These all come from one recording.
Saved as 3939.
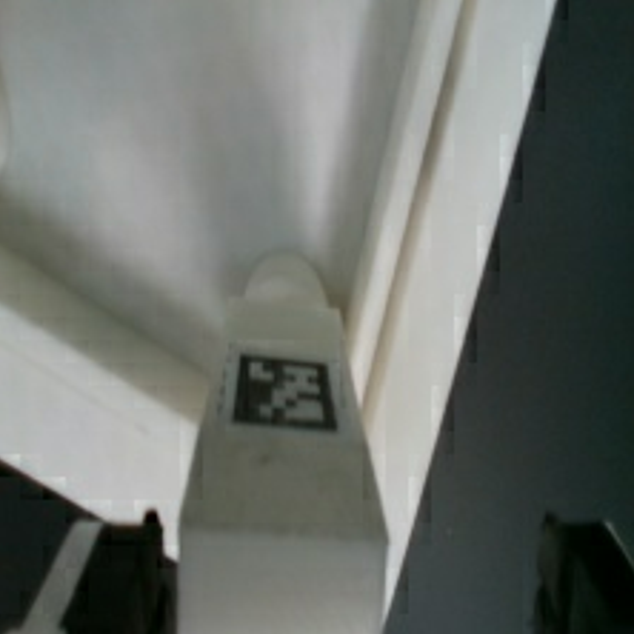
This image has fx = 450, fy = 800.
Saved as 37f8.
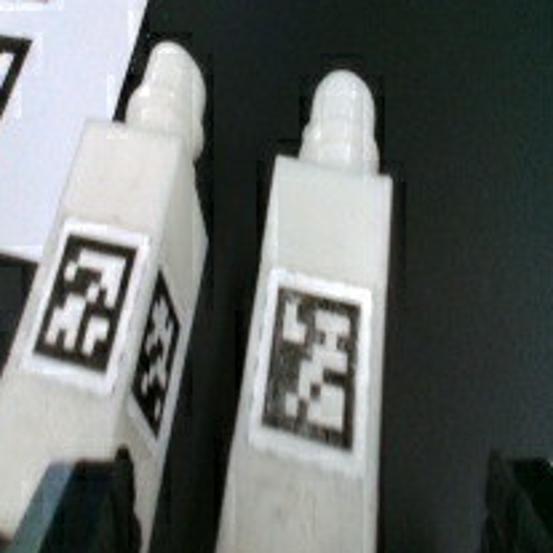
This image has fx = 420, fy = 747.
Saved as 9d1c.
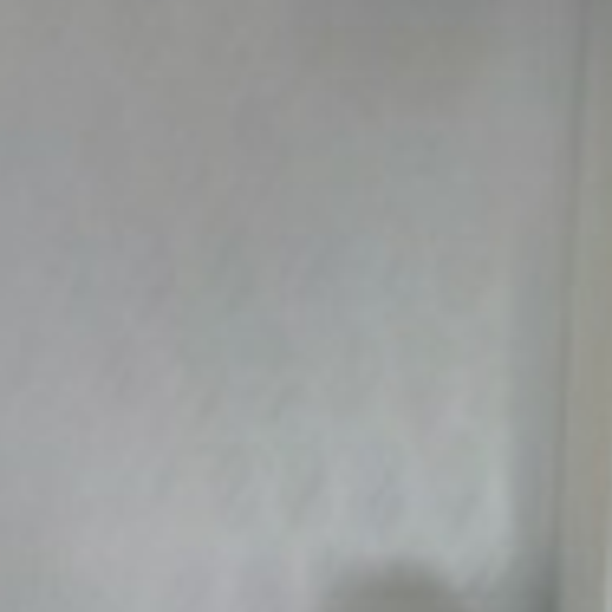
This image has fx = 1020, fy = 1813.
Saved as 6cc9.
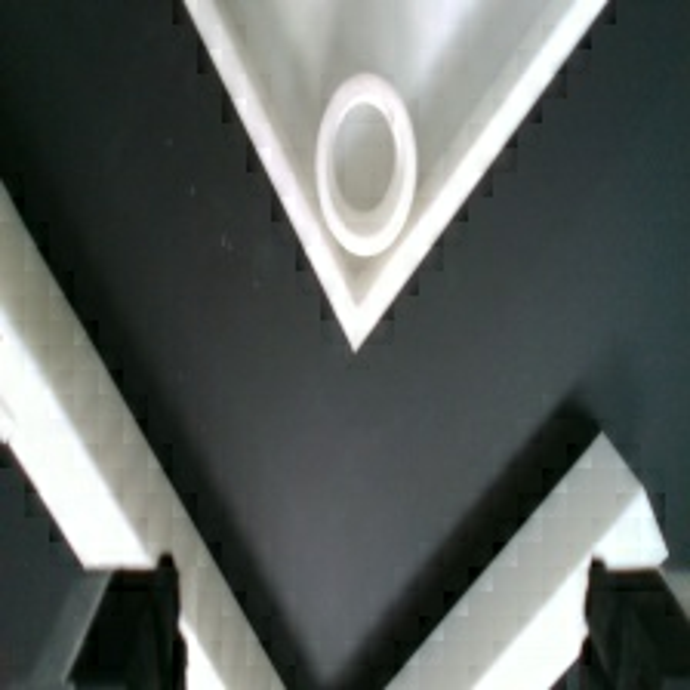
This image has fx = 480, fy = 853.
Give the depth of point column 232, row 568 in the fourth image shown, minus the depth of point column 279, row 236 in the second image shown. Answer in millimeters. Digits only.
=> 107
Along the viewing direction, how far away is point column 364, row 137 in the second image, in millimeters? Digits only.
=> 119
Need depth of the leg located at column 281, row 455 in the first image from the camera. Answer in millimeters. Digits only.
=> 75
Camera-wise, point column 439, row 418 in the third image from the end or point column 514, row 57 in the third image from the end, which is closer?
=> point column 439, row 418 in the third image from the end
